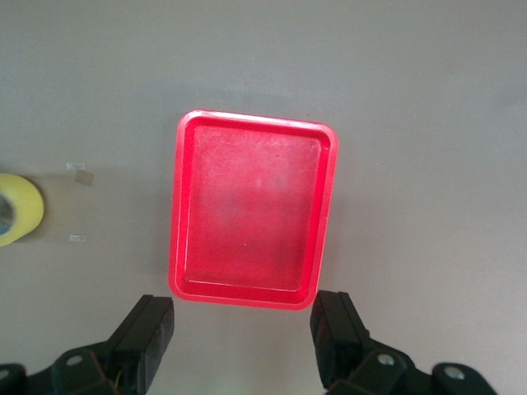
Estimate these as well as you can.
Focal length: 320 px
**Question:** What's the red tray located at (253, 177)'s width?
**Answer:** Around 0.263 m.

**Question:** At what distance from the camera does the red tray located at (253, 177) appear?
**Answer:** Around 0.556 m.

